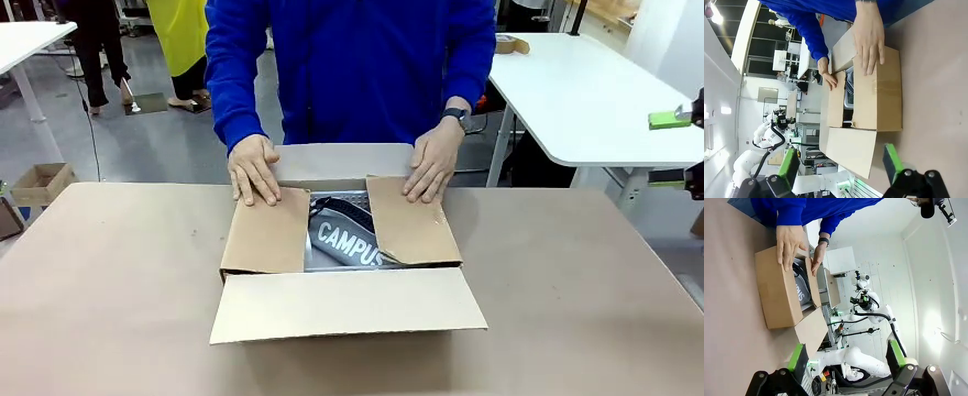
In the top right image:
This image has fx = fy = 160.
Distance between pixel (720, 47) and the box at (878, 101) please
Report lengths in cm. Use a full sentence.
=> The distance separating pixel (720, 47) and the box at (878, 101) is roughly 383.0 cm.
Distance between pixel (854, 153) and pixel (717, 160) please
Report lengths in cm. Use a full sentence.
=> The distance separating pixel (854, 153) and pixel (717, 160) is roughly 377.3 cm.
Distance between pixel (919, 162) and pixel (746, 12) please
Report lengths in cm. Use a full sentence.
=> The distance separating pixel (919, 162) and pixel (746, 12) is roughly 675.6 cm.
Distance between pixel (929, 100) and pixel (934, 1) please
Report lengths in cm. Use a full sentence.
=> The distance separating pixel (929, 100) and pixel (934, 1) is roughly 28.3 cm.
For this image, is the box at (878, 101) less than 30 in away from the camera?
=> Yes
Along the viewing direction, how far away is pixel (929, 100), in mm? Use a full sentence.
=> Pixel (929, 100) has a depth from the camera of 368 mm.
